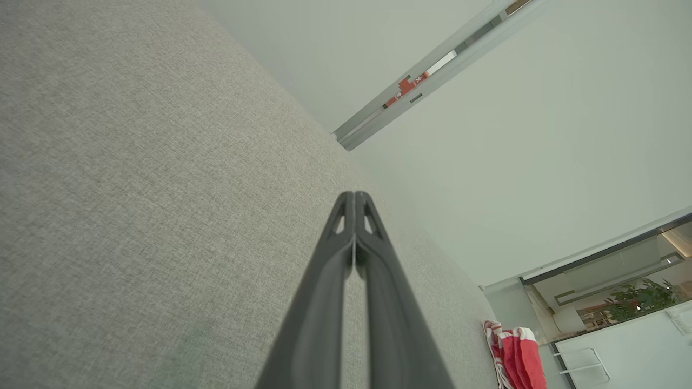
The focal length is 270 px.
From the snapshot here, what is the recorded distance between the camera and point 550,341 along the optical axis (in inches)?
128.70

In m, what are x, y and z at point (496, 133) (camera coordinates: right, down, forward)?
(0.427, -0.147, 0.747)

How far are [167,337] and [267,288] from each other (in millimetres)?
69

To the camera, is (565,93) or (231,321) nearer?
(231,321)

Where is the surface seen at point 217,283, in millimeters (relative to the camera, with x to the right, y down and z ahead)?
(-84, 64, 170)

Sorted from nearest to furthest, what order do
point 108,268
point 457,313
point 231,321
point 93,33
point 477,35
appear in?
1. point 108,268
2. point 231,321
3. point 93,33
4. point 457,313
5. point 477,35

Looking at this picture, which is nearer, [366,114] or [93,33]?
[93,33]

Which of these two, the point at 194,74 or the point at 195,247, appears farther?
the point at 194,74

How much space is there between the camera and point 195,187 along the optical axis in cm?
19.2

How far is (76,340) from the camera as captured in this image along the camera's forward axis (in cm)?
11.3

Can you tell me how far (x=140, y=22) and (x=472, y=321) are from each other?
0.636 metres

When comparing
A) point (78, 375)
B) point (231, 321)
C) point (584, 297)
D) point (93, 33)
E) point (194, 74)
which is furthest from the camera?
point (584, 297)

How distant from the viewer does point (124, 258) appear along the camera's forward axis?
5.52 inches

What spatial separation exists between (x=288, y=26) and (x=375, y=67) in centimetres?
23.1

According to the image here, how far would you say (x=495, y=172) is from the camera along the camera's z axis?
82.5cm

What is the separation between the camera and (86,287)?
0.123 meters

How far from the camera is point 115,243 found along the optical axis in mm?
140

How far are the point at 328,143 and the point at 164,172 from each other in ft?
0.847

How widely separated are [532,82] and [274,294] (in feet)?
2.560

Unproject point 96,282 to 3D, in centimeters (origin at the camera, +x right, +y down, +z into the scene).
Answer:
(-12.6, 4.9, 12.7)

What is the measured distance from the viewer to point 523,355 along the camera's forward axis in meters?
0.437

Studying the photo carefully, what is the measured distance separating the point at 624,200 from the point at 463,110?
703mm

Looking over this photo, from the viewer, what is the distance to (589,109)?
68.9cm
